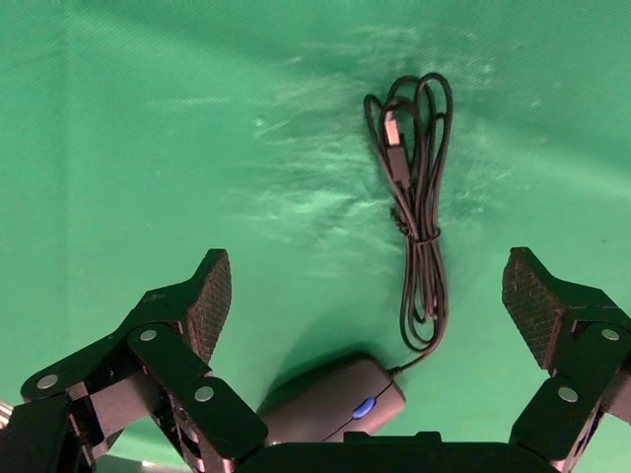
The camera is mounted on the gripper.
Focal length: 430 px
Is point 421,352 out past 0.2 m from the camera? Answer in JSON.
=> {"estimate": true}
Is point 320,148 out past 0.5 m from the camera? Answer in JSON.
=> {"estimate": false}
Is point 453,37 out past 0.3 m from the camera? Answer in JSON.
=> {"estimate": false}
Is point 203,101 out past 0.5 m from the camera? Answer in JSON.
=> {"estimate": false}
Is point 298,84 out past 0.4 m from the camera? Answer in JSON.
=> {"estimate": false}
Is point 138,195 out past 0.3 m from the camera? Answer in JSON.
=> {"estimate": false}
